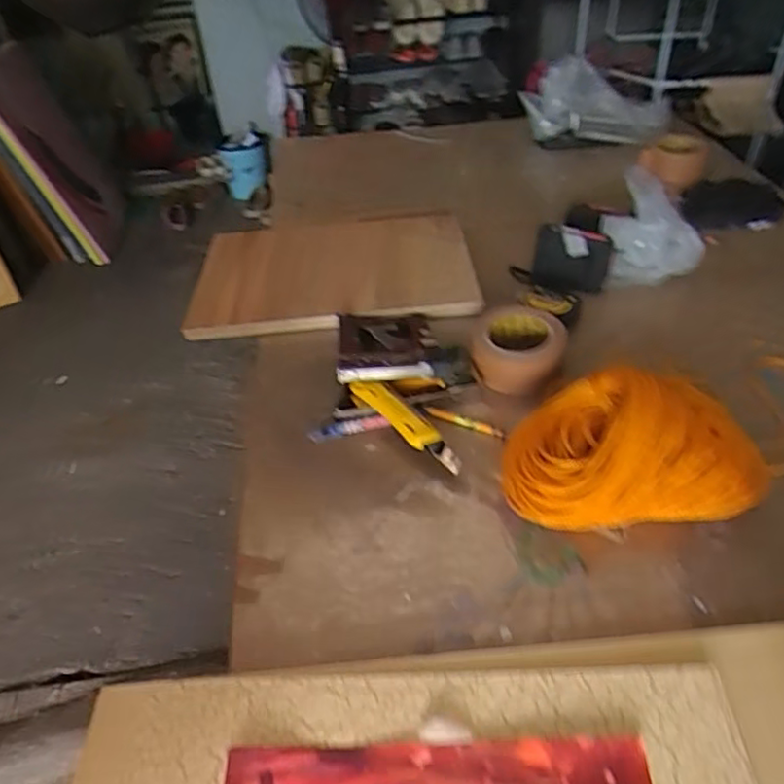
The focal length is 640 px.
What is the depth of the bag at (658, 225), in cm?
89.9
